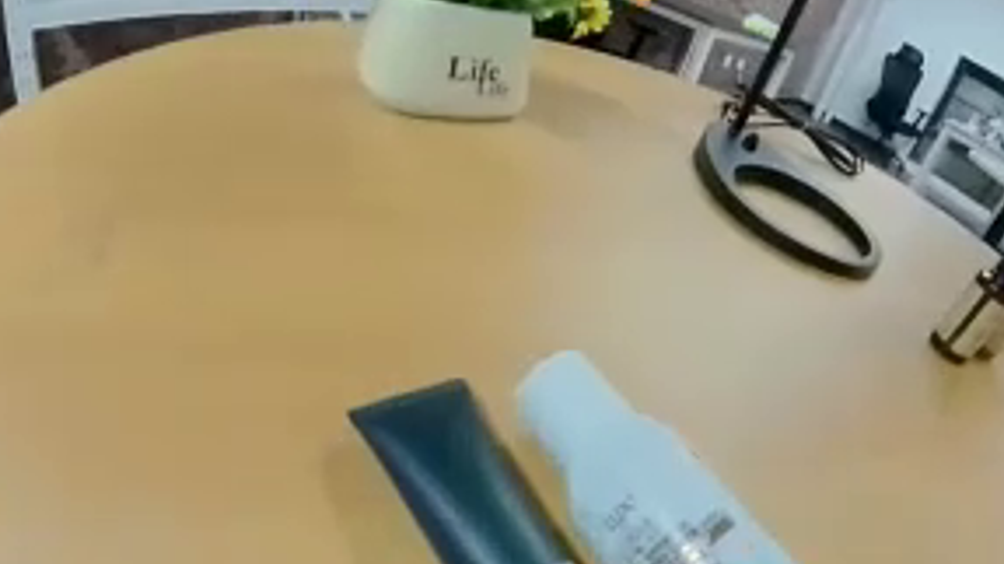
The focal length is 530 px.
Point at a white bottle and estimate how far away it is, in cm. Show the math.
Pixel: (641, 474)
Edge pixels: (593, 556), (694, 454)
Size in the image = √((694 − 593)² + (556 − 454)²) = 144 px
Real size ≈ 3.6 cm
Depth = focal length × real size ÷ size in the image = 530 × 3.6 ÷ 144 = 13.2 cm
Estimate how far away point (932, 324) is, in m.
0.322
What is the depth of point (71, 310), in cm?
15.4
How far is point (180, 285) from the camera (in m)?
0.178
